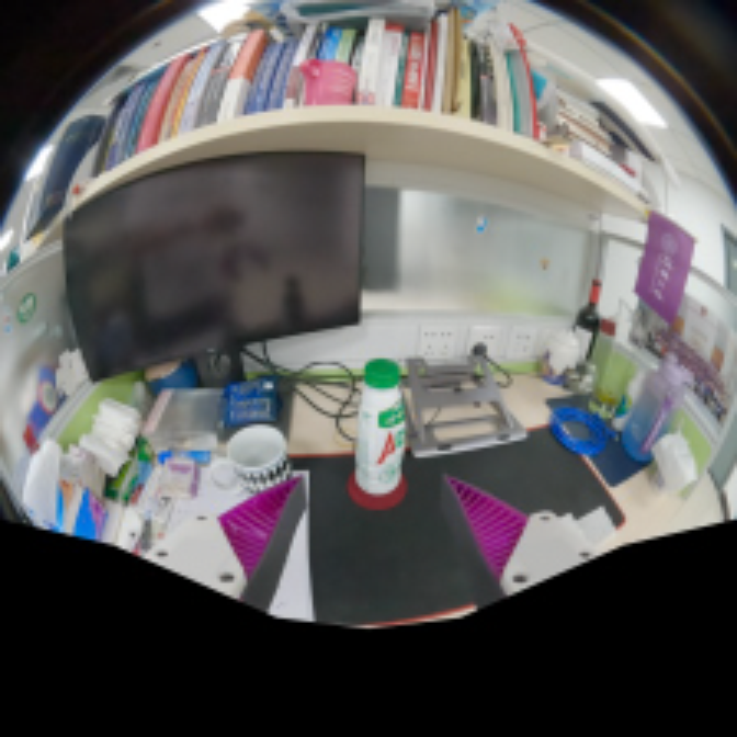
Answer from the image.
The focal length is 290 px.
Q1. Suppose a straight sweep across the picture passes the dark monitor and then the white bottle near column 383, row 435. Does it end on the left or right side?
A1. Right

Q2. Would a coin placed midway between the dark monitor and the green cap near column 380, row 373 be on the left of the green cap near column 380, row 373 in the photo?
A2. Yes

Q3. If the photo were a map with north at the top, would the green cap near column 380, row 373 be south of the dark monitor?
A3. Yes

